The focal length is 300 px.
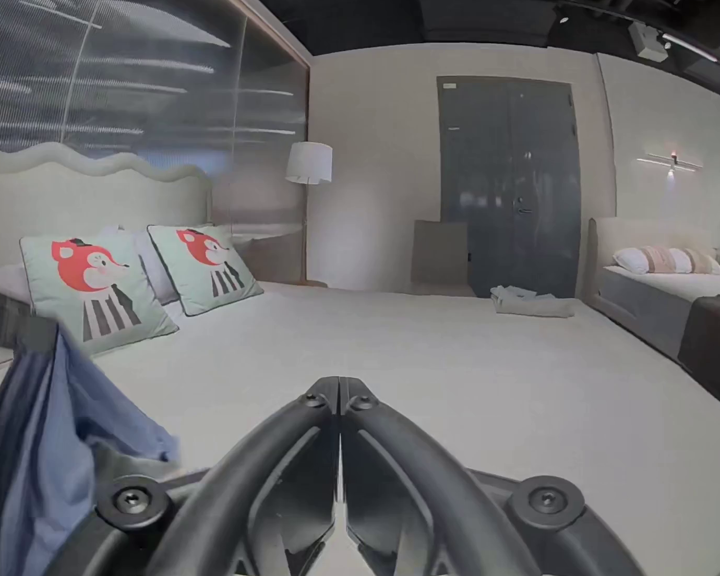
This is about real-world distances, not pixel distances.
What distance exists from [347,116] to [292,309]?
245.7 centimetres

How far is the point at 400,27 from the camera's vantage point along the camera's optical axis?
232.3 centimetres

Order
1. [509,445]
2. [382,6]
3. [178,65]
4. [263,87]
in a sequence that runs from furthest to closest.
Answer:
[382,6], [263,87], [178,65], [509,445]

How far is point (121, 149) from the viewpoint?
961mm

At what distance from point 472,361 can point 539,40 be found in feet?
10.82

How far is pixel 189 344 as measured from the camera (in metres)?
0.71

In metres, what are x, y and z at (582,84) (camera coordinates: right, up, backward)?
(2.379, 2.007, -2.003)

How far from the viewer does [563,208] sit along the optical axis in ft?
7.85

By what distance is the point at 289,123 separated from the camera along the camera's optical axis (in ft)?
8.16

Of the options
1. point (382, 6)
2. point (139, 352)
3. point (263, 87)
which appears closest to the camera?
point (139, 352)

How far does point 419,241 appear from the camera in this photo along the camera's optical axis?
196.3 centimetres

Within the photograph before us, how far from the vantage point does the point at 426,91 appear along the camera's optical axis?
96.74 inches

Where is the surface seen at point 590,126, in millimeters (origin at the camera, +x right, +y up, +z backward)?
(2381, 1534, -2105)

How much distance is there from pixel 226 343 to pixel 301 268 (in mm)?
2264

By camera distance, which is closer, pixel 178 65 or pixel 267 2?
pixel 178 65

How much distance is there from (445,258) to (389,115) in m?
1.68

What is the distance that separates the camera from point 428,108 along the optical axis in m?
2.50

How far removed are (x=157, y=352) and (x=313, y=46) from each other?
3.52 metres

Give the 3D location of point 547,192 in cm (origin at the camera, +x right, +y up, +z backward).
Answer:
(182.2, 86.6, -240.2)

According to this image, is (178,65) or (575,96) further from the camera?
(575,96)

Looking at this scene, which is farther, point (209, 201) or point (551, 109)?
point (551, 109)

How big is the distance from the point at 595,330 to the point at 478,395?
1.972 feet

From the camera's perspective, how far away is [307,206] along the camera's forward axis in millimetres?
2962
